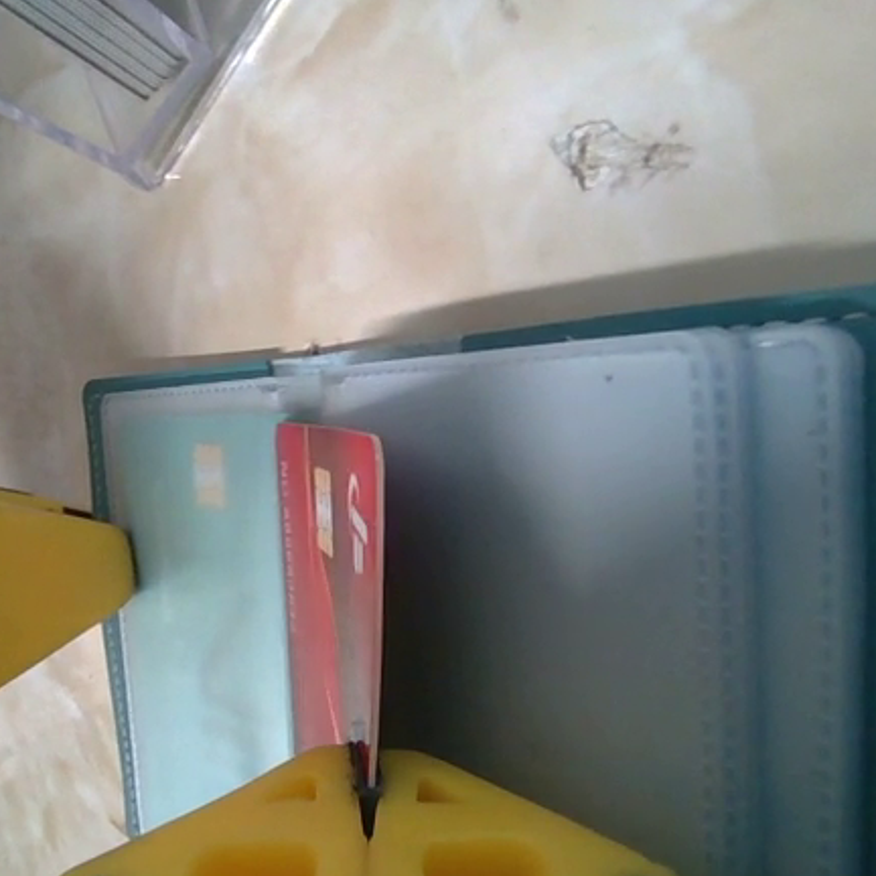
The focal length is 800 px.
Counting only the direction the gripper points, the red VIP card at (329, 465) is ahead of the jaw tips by 1 inch.
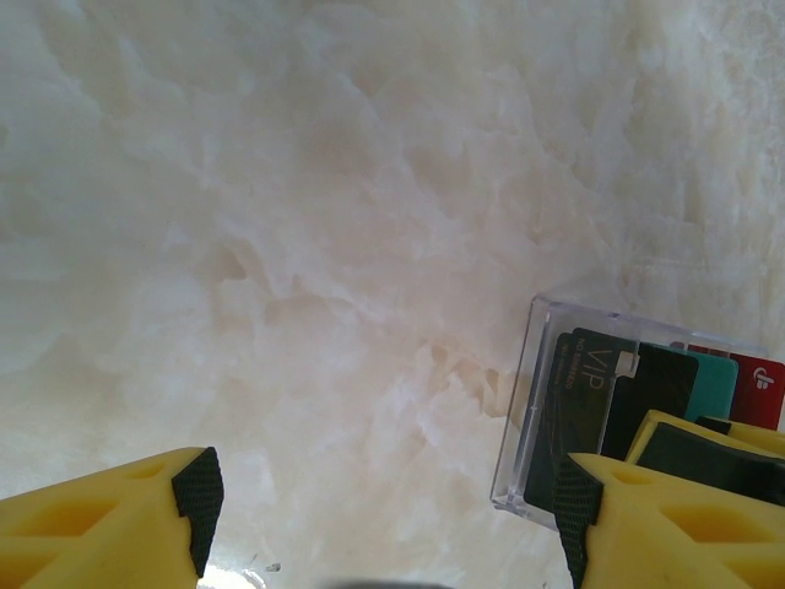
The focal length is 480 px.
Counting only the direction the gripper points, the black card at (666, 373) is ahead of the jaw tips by 5 inches.
